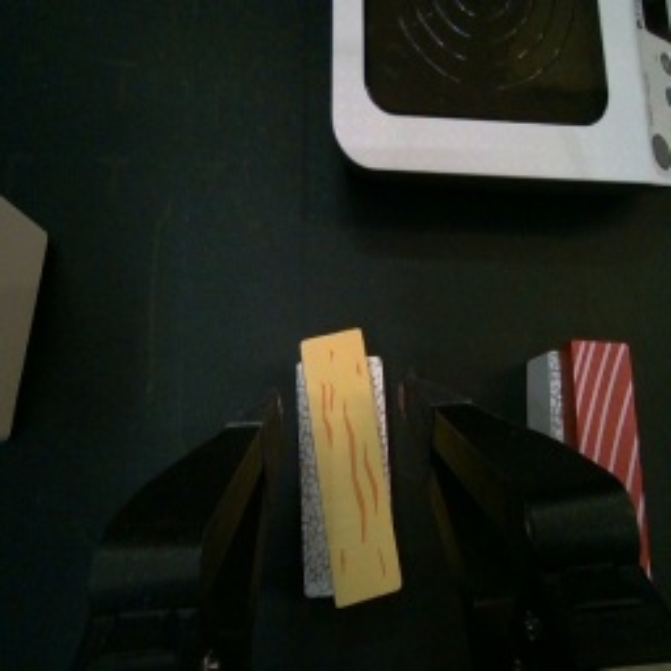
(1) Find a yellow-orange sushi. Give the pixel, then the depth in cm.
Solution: (349, 473), 15.6 cm
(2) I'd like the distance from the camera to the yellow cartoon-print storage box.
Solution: not in the image
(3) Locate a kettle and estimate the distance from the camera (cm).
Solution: no kettle in view
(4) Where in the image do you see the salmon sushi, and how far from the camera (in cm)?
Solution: (604, 420), 16.4 cm
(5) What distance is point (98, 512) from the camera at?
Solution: 18.3 cm
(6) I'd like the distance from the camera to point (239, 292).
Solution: 19.8 cm
